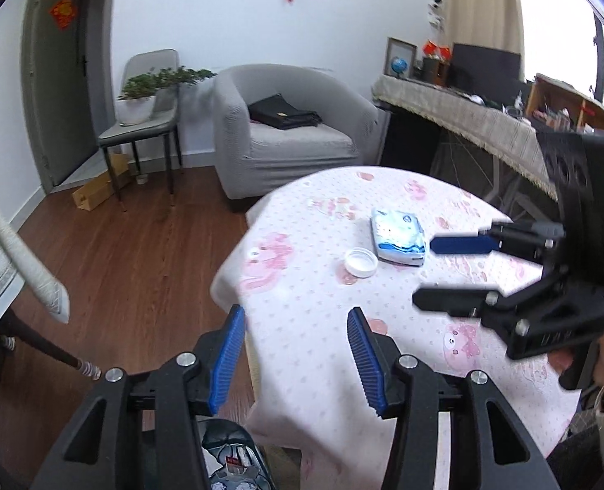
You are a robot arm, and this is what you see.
1. Which one is less deep in the scene, the blue tissue pack seen at (397, 236) or the pink-patterned cloth seen at (318, 304)?
pink-patterned cloth
2. What's the camera's distance to the plant seen at (144, 110)? Give it in centimetres. Leave out the unit.
93.4
3. Quick sanity check: the white round lid seen at (360, 261) more than 10 centimetres out from the camera?
yep
